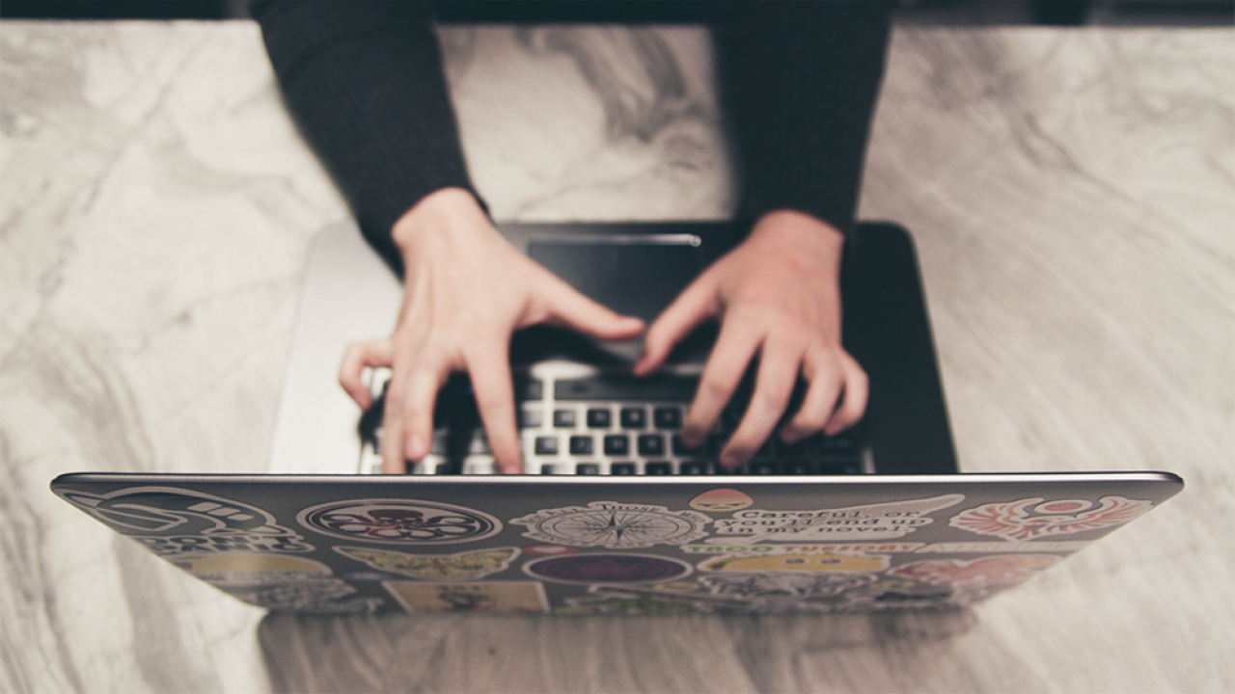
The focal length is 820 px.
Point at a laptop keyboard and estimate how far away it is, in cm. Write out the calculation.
Location: (607, 431)
Edge pixels: (362, 420), (865, 446)
Apparent span = sqrt((865 - 362)**2 + (446 - 420)**2) = 504 px
Physical span ~ 23.5 cm
Depth = focal length * physical span / apparent span = 820 * 23.5 / 504 = 38.2 cm
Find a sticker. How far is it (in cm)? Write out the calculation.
Location: (834, 521)
Edge pixels: (708, 541), (962, 499)
Apparent span = sqrt((962 - 708)**2 + (541 - 499)**2) = 257 px
Physical span ~ 8.0 cm
Depth = focal length * physical span / apparent span = 820 * 8.0 / 257 = 25.5 cm
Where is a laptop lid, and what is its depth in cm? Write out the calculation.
Location: (614, 543)
Edge pixels: (78, 508), (1176, 491)
Apparent span = sqrt((1176 - 78)**2 + (508 - 491)**2) = 1098 px
Physical span ~ 35.6 cm
Depth = focal length * physical span / apparent span = 820 * 35.6 / 1098 = 26.6 cm
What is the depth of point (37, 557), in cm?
37.8
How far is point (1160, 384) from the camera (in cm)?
42.2
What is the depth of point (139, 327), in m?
0.43
